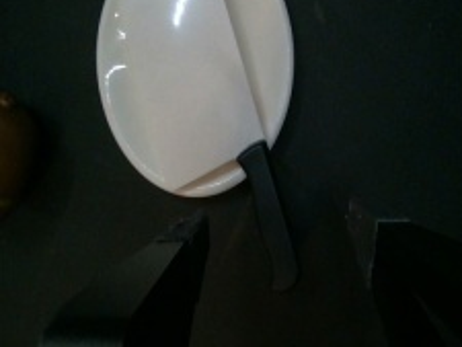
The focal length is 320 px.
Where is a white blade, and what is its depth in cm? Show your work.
Pixel: (181, 13)
Edges: (99, 66), (231, 29)
Size in pixels = √((231 - 99)² + (66 - 29)²) = 137 px
Actual size ≈ 7.4 cm
Distance = focal length × actual size / size in pixels = 320 × 7.4 / 137 = 17.3 cm
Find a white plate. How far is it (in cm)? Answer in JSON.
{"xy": [134, 126], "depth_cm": 17.4}
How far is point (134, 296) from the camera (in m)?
0.08
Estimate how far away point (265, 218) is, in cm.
16.5
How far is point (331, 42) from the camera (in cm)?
17.4
